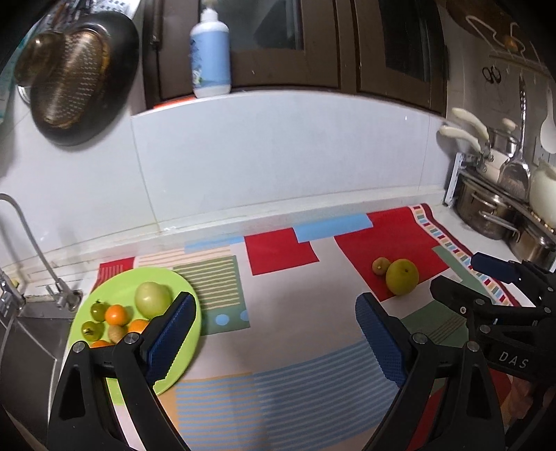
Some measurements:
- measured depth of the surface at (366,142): 35.1 cm
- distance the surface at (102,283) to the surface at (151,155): 23.8 cm
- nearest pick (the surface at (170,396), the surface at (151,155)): the surface at (170,396)
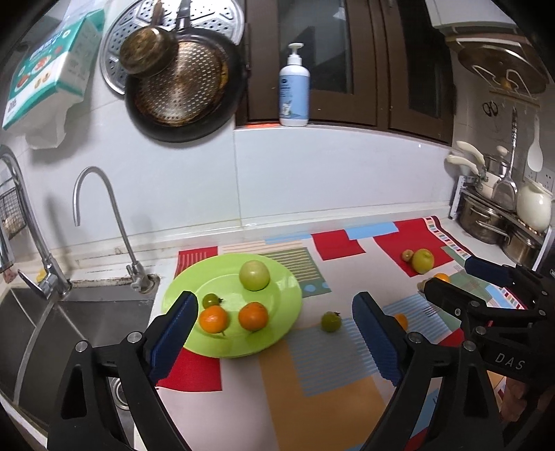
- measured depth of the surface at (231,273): 38.0 cm
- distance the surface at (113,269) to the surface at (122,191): 18.9 cm
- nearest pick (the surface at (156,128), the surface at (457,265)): the surface at (156,128)
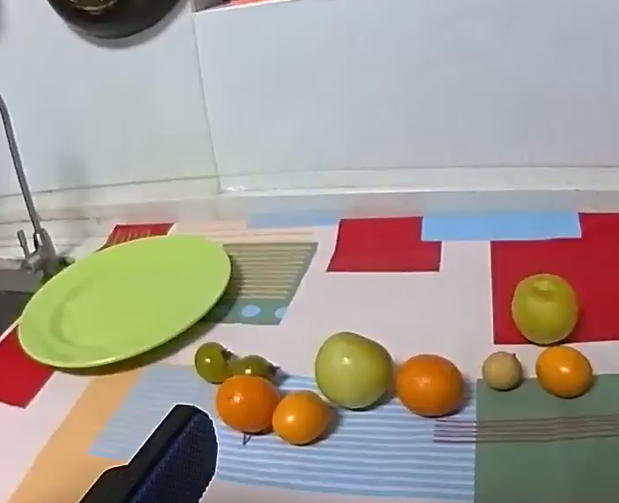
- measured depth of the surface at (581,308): 39.2 cm
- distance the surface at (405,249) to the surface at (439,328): 12.6 cm
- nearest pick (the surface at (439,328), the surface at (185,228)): the surface at (439,328)
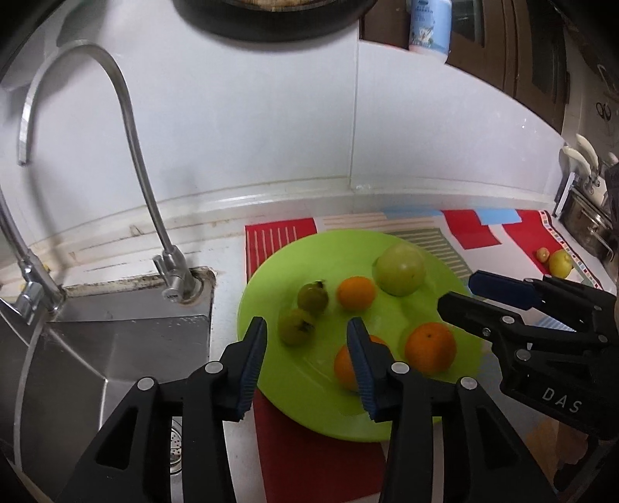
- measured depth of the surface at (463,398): 5.7 cm
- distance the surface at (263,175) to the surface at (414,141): 21.5 cm
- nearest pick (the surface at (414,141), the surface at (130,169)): the surface at (130,169)
